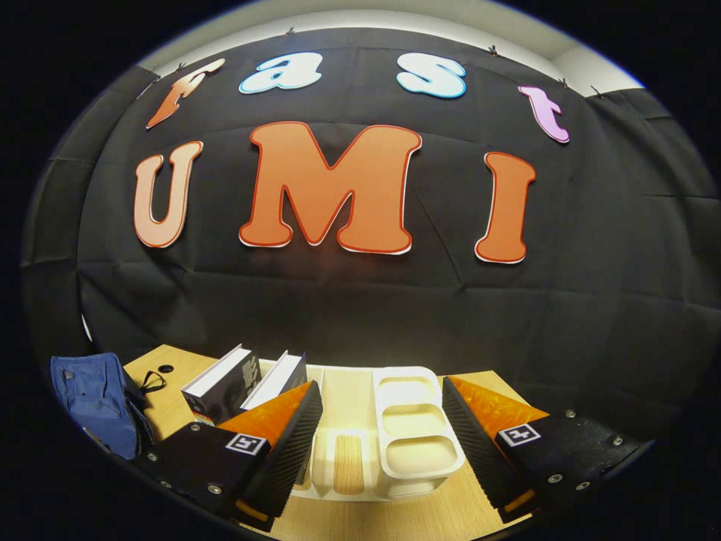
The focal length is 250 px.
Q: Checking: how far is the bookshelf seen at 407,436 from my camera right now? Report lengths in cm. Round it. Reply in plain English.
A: Roughly 22 centimetres.
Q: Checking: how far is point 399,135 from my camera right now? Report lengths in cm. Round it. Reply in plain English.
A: Roughly 43 centimetres.
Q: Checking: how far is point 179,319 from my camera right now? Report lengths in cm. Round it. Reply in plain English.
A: Roughly 57 centimetres.
